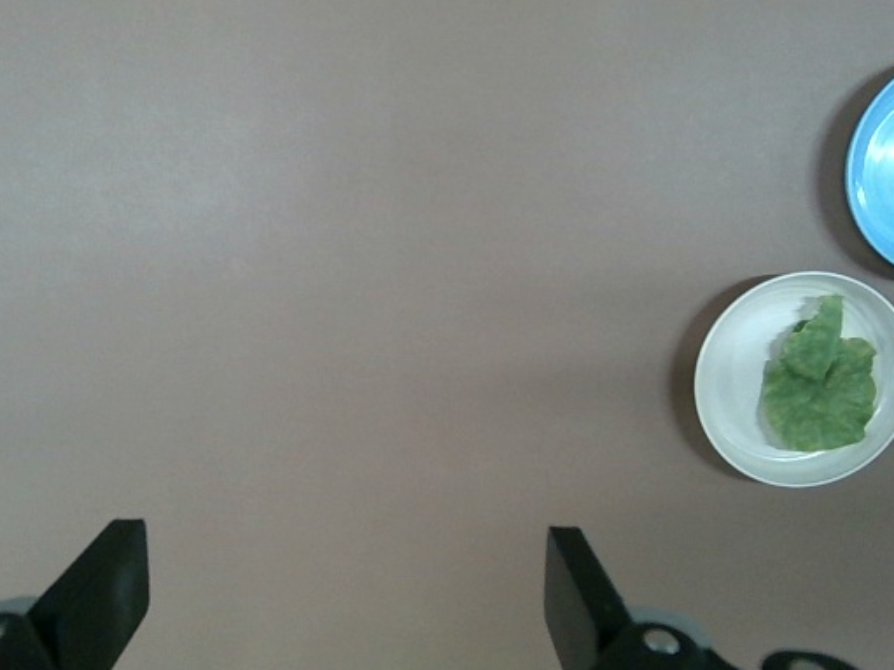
> Would a gripper entering from the right border of the photo reach the green lettuce sooner than one entering from the left border?
Yes
> Within the frame, could more equal-width items be lined up side by side to the right of the green lettuce than to its left?
No
